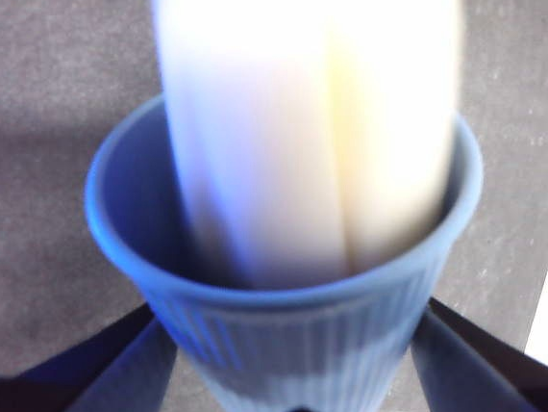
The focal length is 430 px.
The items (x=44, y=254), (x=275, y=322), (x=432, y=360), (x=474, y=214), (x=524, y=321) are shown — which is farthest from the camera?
(x=524, y=321)

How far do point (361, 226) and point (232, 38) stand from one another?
57mm

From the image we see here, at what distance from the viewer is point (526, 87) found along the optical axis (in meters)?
0.41

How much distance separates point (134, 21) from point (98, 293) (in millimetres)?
103

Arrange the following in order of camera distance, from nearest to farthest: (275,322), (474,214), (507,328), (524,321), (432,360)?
(275,322), (432,360), (474,214), (507,328), (524,321)

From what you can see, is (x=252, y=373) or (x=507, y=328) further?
(x=507, y=328)

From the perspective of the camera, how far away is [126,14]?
15.4 centimetres

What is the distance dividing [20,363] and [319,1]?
15.9cm

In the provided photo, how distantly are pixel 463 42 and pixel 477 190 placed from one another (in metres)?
0.27

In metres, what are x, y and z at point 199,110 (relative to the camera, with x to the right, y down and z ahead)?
(-0.018, -0.024, 0.109)

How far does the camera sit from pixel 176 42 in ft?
0.38

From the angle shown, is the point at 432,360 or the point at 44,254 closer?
the point at 432,360

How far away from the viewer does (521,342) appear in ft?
2.25

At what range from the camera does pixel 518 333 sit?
0.66 meters

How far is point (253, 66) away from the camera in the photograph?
0.11 m

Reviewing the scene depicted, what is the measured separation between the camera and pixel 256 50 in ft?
0.35

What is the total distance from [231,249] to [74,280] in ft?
0.28

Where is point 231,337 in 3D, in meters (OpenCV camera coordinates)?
(-0.008, 0.023, 0.077)

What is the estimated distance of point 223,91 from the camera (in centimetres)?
10.6

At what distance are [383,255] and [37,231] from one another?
118 mm

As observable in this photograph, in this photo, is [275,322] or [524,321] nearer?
[275,322]

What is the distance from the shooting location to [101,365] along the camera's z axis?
0.240 ft

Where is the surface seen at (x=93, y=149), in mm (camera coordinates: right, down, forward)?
(-64, -20, 159)
